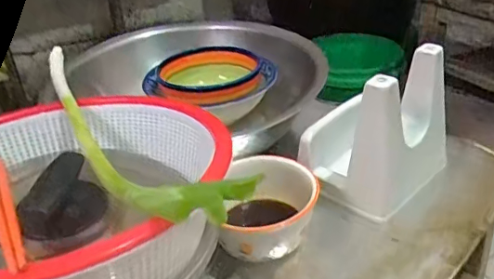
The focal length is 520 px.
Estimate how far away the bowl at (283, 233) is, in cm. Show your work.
Edge pixels: (268, 155), (268, 260)
Actual size ≈ 10.3 cm
Size in pixels = 260 - 155 = 105 px
Distance = focal length * actual size / size in pixels = 520 * 10.3 / 105 = 51.0 cm
